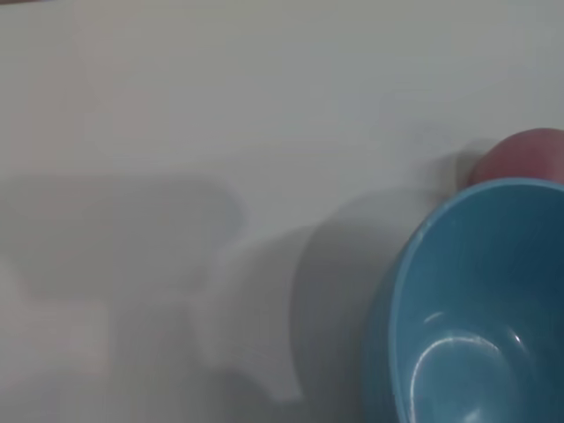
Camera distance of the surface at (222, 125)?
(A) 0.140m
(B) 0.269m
B
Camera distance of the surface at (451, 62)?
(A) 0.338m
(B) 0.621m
A
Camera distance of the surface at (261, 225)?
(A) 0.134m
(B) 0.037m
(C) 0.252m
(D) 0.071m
C
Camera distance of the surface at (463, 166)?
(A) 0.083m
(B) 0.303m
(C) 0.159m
B
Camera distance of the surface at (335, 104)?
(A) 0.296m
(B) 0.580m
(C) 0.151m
A
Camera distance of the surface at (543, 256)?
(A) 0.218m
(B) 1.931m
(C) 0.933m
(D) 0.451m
A
